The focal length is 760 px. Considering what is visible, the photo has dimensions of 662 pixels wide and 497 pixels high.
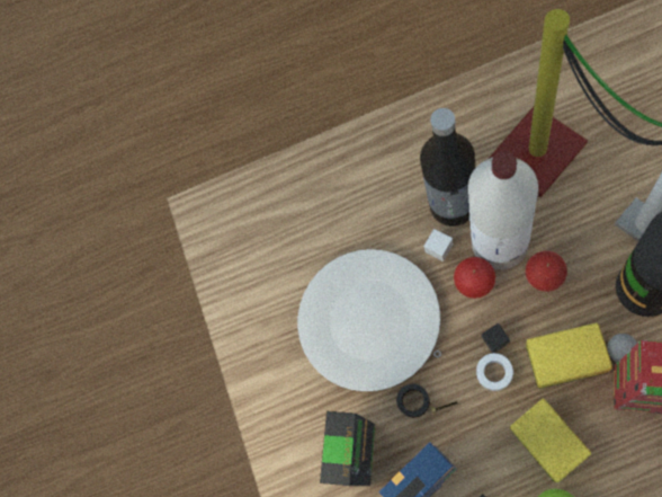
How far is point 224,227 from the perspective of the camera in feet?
4.200

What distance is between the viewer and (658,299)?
100.3 centimetres

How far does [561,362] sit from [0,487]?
5.307 feet

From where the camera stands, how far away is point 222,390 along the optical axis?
202.4 centimetres

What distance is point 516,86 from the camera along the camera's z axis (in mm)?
1254

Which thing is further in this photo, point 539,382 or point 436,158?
point 539,382

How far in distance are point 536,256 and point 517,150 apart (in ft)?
0.625

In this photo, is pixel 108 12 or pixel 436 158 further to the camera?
pixel 108 12

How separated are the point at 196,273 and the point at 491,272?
479 mm

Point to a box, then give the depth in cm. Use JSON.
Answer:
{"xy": [418, 480], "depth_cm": 92.6}

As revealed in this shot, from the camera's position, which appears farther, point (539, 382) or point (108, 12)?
point (108, 12)

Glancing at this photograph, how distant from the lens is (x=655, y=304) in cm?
103.2

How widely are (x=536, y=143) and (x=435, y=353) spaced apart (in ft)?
1.163

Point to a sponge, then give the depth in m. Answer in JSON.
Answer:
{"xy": [569, 355], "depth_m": 1.074}

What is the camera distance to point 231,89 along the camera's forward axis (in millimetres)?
2291

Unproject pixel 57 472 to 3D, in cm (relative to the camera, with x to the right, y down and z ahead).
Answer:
(-71.1, 58.4, 204.5)

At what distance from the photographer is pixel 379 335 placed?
1.171 meters

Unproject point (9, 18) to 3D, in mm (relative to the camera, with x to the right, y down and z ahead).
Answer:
(-1044, -748, 2531)

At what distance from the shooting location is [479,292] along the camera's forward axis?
3.675ft
